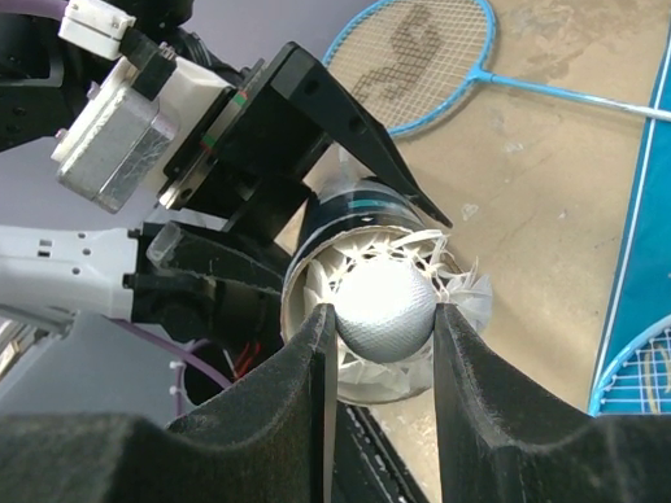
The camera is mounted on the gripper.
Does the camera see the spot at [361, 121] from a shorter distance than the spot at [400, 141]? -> yes
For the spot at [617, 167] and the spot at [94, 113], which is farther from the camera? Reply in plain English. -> The more distant is the spot at [617, 167].
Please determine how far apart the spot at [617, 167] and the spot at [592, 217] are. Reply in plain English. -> Around 45 mm, point to point.
